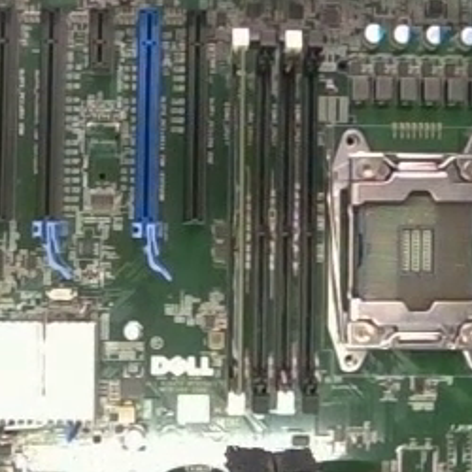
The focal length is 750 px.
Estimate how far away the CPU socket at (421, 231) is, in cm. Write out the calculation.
Real size ≈ 8.4 cm
Edge pixels: (421, 153), (421, 350)
Size in pixels = 350 − 153 = 197 px
Depth = focal length × real size / size in pixels = 750 × 8.4 / 197 = 32.0 cm
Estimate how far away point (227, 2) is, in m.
0.325
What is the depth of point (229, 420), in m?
0.318
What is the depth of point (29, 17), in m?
0.322
